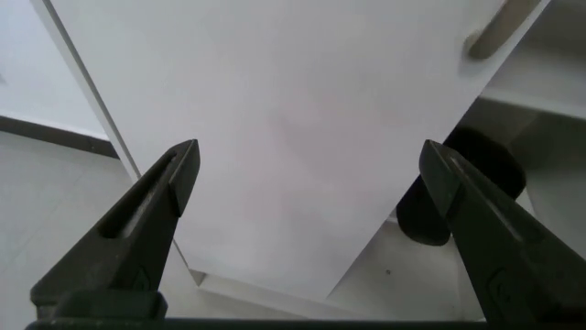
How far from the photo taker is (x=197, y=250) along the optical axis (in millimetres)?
539

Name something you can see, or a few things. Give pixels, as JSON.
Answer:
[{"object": "closed door", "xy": [303, 137]}]

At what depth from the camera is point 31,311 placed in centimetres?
55.1
